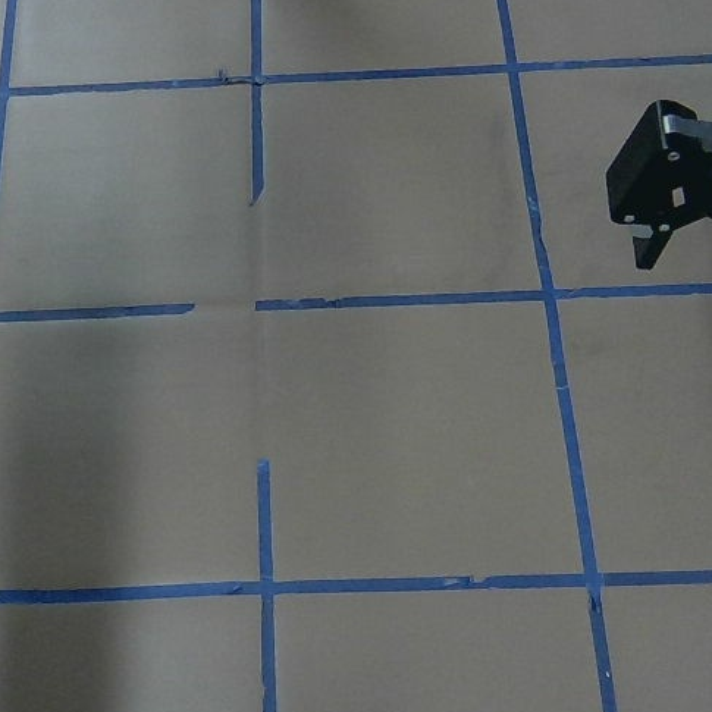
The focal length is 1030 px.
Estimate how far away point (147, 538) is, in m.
0.80
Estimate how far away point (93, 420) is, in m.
0.85
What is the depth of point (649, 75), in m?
0.96
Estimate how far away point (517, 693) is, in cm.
74.5
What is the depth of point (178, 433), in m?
0.84
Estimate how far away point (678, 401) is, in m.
0.83
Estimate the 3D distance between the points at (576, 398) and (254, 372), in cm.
26.3
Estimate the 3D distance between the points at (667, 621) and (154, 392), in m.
0.43
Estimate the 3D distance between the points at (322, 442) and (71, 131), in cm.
38.7
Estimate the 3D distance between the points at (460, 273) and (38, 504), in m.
0.40
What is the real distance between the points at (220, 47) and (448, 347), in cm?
37.2
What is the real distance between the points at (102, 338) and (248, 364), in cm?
12.8
